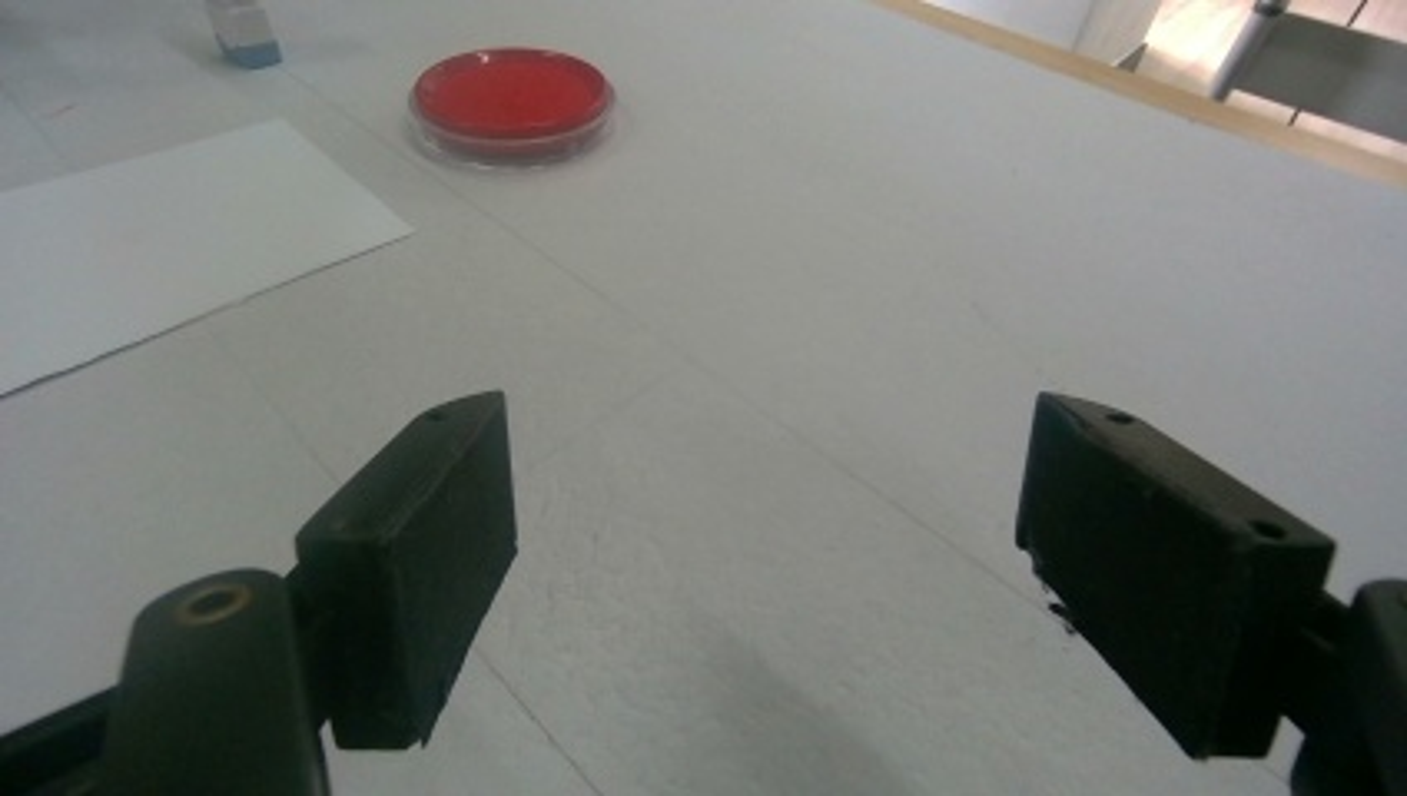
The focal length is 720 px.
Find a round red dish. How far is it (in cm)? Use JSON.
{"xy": [509, 104], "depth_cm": 27.9}
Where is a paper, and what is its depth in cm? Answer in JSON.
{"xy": [144, 240], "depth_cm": 22.5}
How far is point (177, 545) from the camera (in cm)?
15.4
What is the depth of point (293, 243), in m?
0.229
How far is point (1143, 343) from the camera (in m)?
0.225
